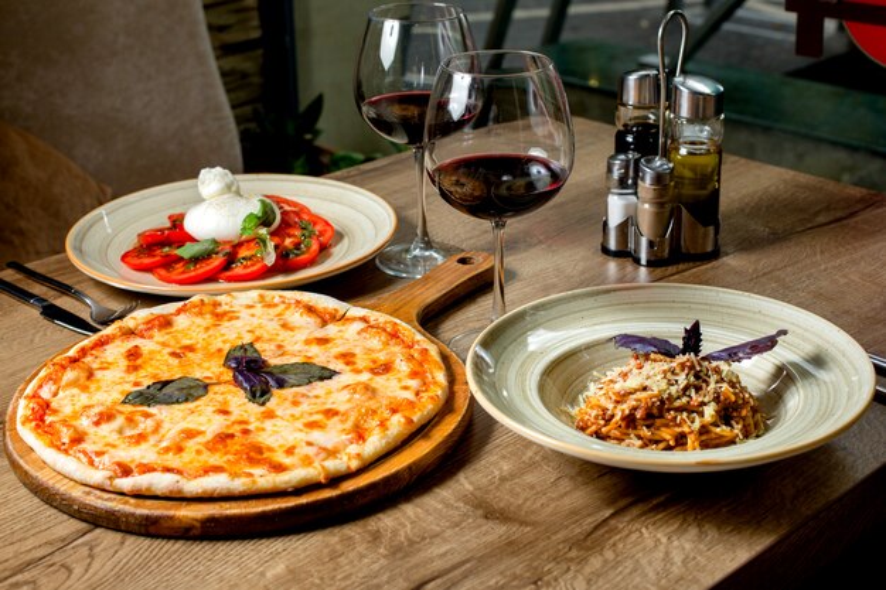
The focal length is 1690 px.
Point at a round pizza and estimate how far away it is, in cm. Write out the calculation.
Position in the image: (234, 396)
Edge pixels: (21, 418), (442, 371)
Span in the image = sqrt((442 - 21)^2 + (418 - 371)^2) = 424 px
Physical span ≈ 29.1 cm
Depth = focal length * physical span / span in the image = 1690 * 29.1 / 424 = 116.0 cm
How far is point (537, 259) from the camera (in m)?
1.46
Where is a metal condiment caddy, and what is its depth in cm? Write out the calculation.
Position in the image: (671, 174)
Edge pixels: (657, 265), (677, 10)
Span in the image = sqrt((677 - 657)^2 + (265 - 10)^2) = 256 px
Physical span ≈ 21.7 cm
Depth = focal length * physical span / span in the image = 1690 * 21.7 / 256 = 143.3 cm
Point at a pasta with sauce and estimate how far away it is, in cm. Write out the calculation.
Position in the image: (670, 405)
Edge pixels: (573, 408), (759, 408)
Span in the image = 759 - 573 = 186 px
Physical span ≈ 12.2 cm
Depth = focal length * physical span / span in the image = 1690 * 12.2 / 186 = 110.8 cm
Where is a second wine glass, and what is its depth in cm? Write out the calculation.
Position in the image: (498, 143)
Edge pixels: (464, 355), (504, 50)
Span in the image = sqrt((504 - 464)^2 + (355 - 50)^2) = 308 px
Physical span ≈ 22.1 cm
Depth = focal length * physical span / span in the image = 1690 * 22.1 / 308 = 121.3 cm
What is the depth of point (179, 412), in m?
1.14
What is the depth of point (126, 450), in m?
1.10
